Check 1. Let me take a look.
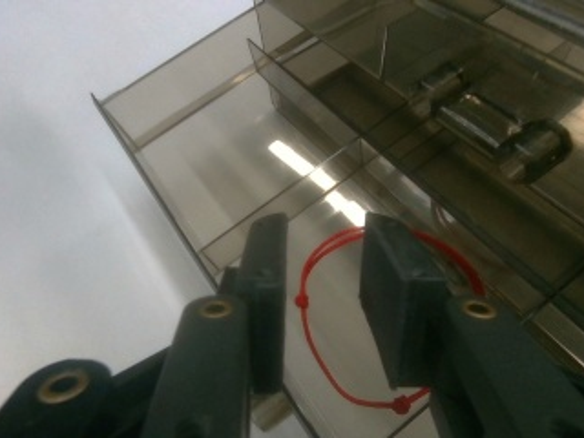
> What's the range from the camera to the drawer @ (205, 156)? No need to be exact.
0.21 m
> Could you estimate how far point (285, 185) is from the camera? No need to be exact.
0.19 m
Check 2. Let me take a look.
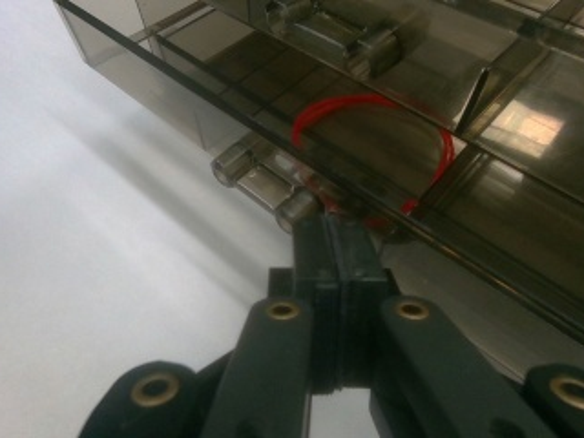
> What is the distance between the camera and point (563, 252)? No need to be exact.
0.15 m
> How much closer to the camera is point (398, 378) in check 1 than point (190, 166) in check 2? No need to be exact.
0.11 m
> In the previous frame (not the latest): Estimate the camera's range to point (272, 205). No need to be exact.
0.19 m
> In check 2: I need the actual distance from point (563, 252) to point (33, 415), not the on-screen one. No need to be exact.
0.19 m
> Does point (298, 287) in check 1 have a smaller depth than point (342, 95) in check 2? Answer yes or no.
yes
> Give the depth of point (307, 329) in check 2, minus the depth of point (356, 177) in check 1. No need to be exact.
-0.12 m
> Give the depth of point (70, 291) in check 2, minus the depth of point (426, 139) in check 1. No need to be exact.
-0.03 m
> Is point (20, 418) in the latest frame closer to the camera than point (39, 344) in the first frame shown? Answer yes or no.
yes
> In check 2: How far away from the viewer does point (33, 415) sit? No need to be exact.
0.13 m
